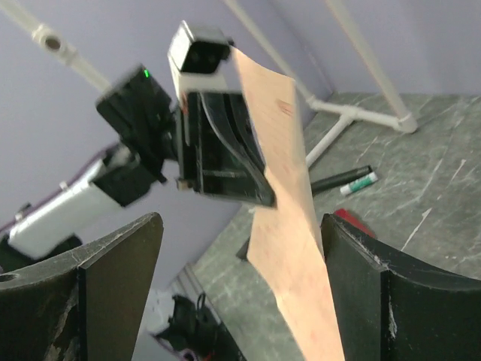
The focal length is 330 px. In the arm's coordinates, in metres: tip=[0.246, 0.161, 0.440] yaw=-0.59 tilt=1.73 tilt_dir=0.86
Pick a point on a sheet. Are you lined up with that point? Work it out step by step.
Sheet: at (283, 204)
Going straight down, the gripper lands: below the picture
Offset right in the picture: about -0.020 m
Offset up in the picture: about 0.083 m
Picture right, in the arm's axes = (cos(yaw), sin(yaw)) = (cos(-0.59), sin(-0.59)) = (0.831, -0.556)
Picture up, in the arm's axes = (-sin(yaw), cos(yaw)) = (0.556, 0.831)
Move = offset right * picture right + offset up * picture up = -0.020 * (0.831, -0.556) + 0.083 * (0.556, 0.831) = (0.030, 0.080) m
New position = tip + move = (0.246, 0.161) + (0.030, 0.080) = (0.276, 0.241) m
Length of the move = sqrt(0.030^2 + 0.080^2) = 0.085 m
Lined up (within 0.02 m)? 0.085 >= 0.02, so no
